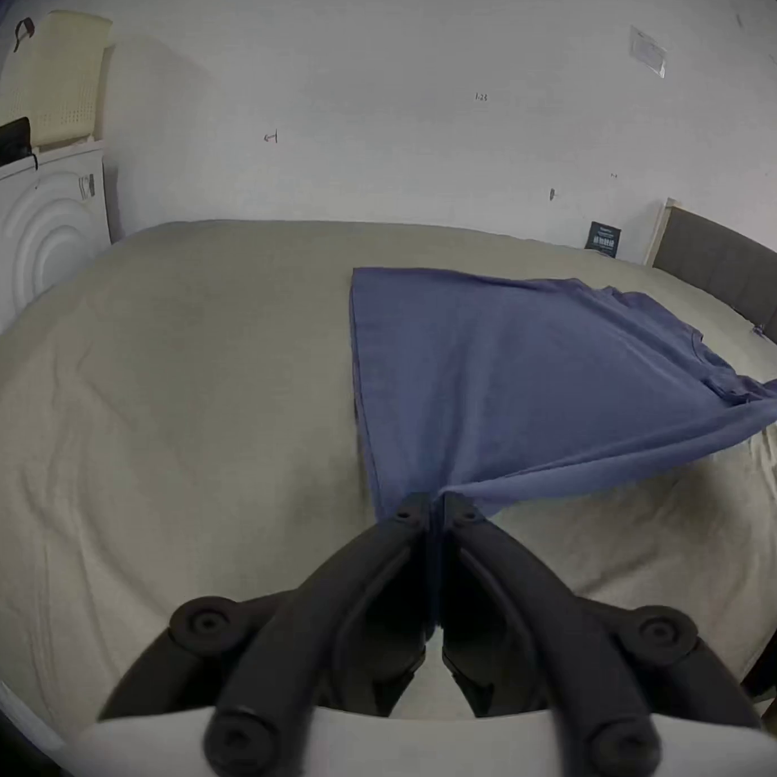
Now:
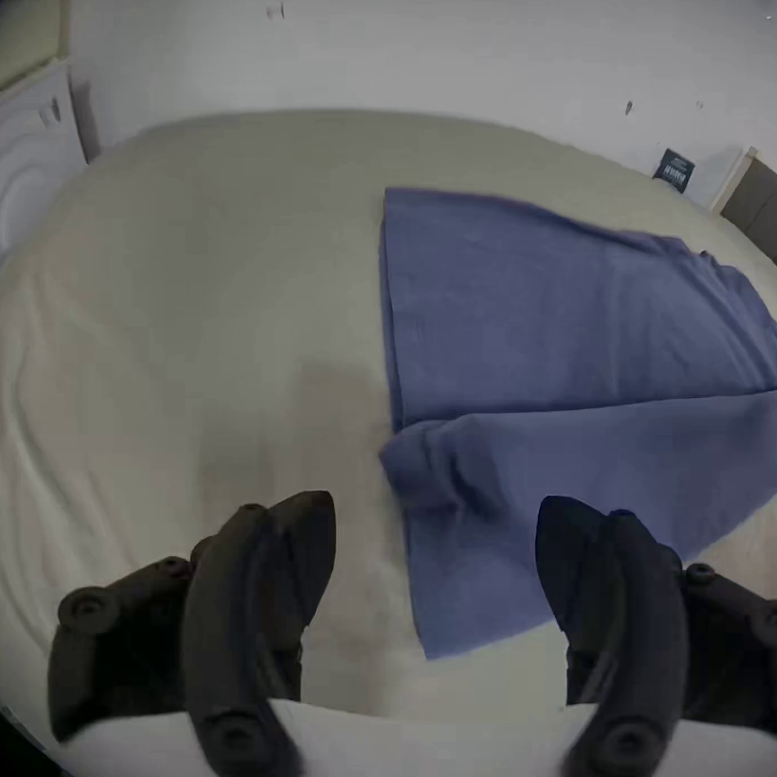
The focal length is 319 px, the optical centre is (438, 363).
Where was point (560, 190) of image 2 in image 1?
[486, 265]
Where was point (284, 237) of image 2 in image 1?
[290, 296]
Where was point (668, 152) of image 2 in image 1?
[593, 224]
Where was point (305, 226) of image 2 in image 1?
[304, 291]
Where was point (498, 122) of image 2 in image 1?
[445, 223]
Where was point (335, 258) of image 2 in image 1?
[324, 306]
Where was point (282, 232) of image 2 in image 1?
[289, 293]
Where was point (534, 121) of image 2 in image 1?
[474, 219]
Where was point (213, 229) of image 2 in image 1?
[240, 290]
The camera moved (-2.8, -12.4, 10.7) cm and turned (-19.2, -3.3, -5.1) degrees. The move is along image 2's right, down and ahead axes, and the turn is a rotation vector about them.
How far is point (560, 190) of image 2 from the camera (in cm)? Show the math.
Same point in image 1: (486, 265)
Lens distortion: too large to triangulate
Depth by eye: about 42.9 cm
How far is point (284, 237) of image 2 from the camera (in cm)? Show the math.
Same point in image 1: (290, 296)
Lens distortion: too large to triangulate
Depth by eye: about 24.6 cm
